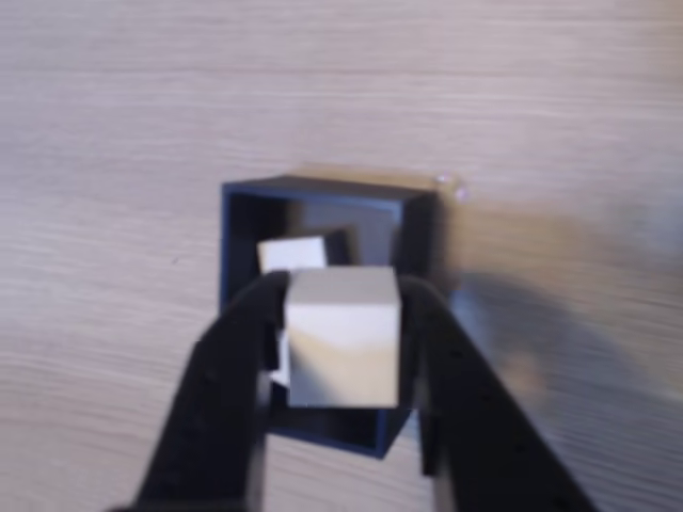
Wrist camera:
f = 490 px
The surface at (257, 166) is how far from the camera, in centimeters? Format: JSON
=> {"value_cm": 18.5}
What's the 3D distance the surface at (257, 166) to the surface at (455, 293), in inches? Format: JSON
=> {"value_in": 3.5}
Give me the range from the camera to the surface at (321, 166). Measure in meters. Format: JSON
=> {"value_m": 0.178}
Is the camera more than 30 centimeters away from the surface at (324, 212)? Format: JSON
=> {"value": false}
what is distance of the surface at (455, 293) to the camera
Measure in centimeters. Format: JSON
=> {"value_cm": 16.7}
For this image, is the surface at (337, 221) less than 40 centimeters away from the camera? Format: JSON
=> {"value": true}
